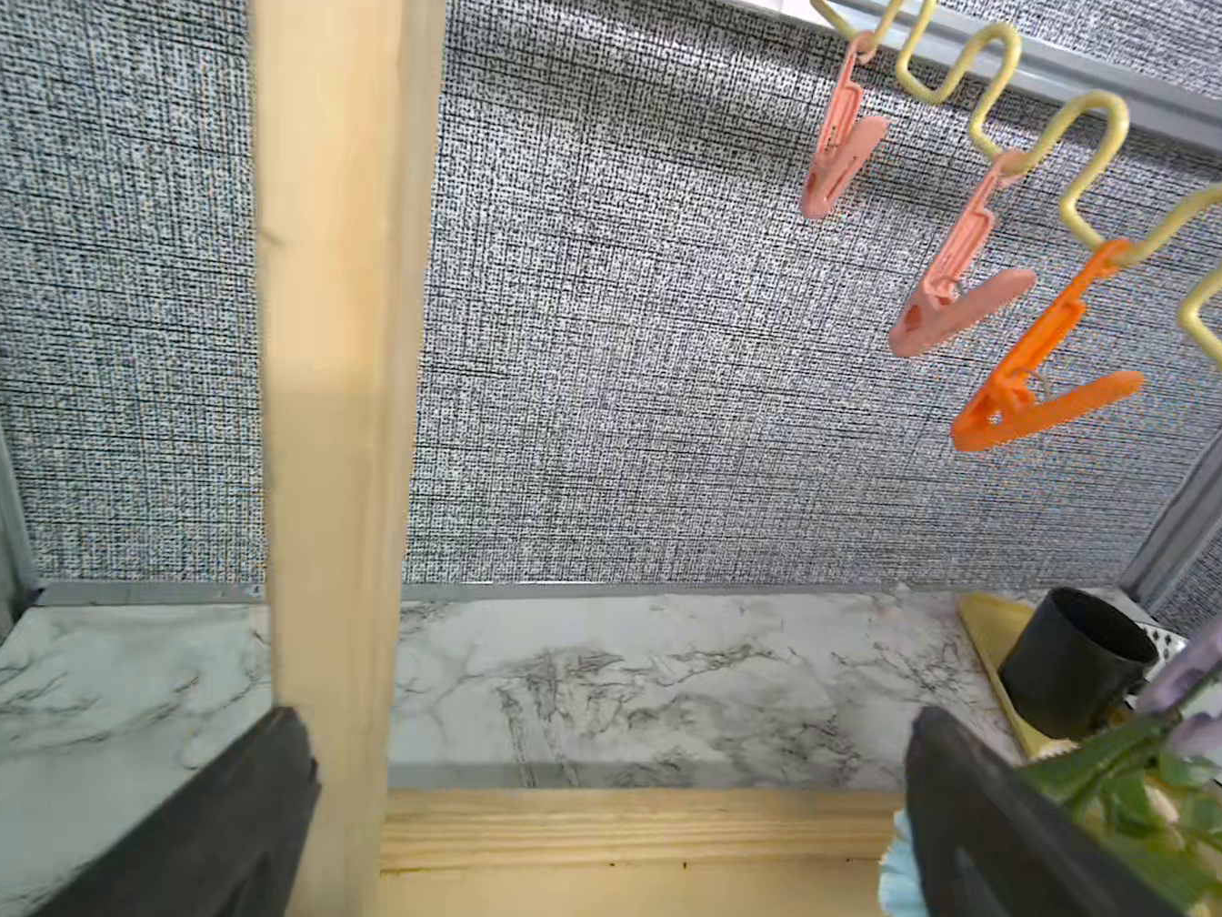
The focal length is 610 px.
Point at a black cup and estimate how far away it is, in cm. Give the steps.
Location: (1082, 653)
Edges: (1027, 720), (1117, 609)
Size in pixels = √((1117 − 1027)² + (720 − 609)²) = 143 px
Physical size ≈ 11.9 cm
Distance = focal length × physical size / size in pixels = 610 × 11.9 / 143 = 50.8 cm
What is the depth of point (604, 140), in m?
0.431
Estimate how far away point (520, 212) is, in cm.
44.2
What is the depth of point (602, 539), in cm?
57.4
